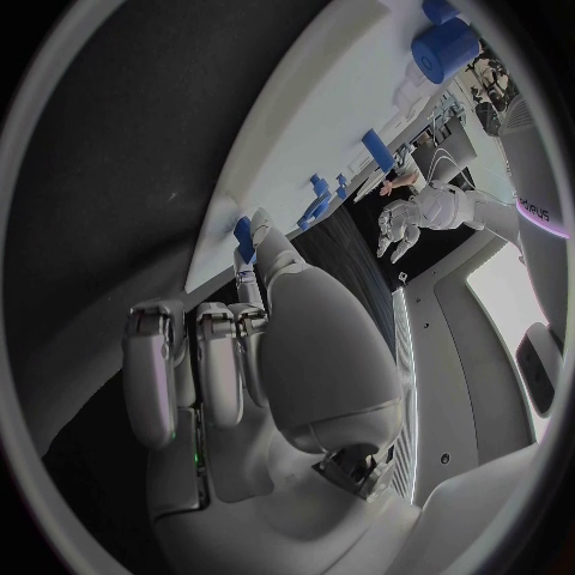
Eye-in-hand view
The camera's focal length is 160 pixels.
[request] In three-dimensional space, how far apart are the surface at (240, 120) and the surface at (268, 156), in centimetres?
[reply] Approx. 2.1 centimetres.
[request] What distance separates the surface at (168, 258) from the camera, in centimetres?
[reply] Approx. 10.1 centimetres.
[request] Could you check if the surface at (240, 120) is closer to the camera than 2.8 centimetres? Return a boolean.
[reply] False
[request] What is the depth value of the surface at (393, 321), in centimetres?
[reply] Approx. 225.4 centimetres.
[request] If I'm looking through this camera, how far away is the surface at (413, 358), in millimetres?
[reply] Approx. 1498 millimetres.
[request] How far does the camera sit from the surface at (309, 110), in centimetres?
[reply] Approx. 5.6 centimetres.
